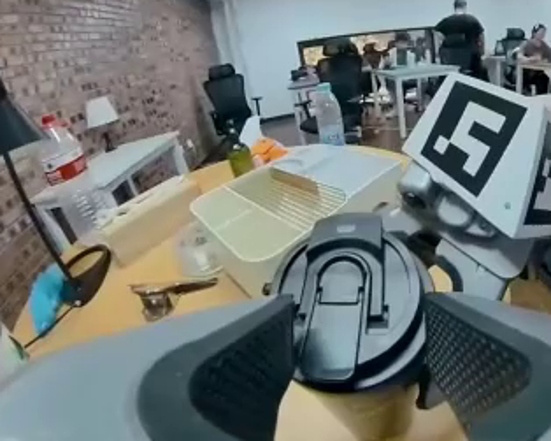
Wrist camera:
The range from the camera to the spot at pixel column 302, row 213 is three hundred ninety-four millimetres.
Looking at the spot at pixel column 127, row 306 and the spot at pixel column 536, row 9, the one further back is the spot at pixel column 536, row 9.
From where the picture was taken, the spot at pixel column 176, row 269 is about five hundred millimetres away.
The depth of the spot at pixel column 302, row 137 is three thousand ninety-three millimetres.
From the look of it, the spot at pixel column 130, row 278 is five hundred ten millimetres from the camera.
The distance between the lens and the spot at pixel column 300, row 108 is two thousand five hundred seventy-two millimetres.
distance from the spot at pixel column 130, row 278 to the spot at pixel column 302, row 137 is roughly two thousand eight hundred sixty-nine millimetres
The distance of the spot at pixel column 302, row 213 from the spot at pixel column 127, row 306 is about three hundred thirty-three millimetres.
